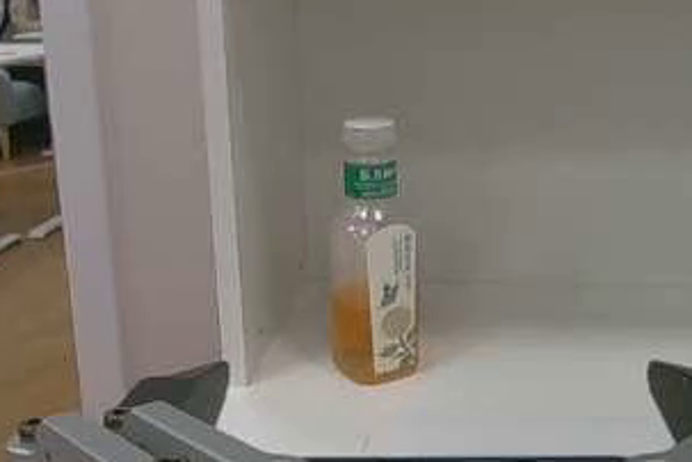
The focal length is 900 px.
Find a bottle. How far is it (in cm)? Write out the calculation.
Location: (373, 250)
Edges: (367, 117), (376, 382)
Apparent span = √((376 − 367)² + (382 − 117)²) = 265 px
Physical span ≈ 20.5 cm
Distance from the camera = focal length × physical span / apparent span = 900 × 20.5 / 265 = 69.6 cm
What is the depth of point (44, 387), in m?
2.356
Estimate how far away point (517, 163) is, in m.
0.882
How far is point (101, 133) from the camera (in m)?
0.920
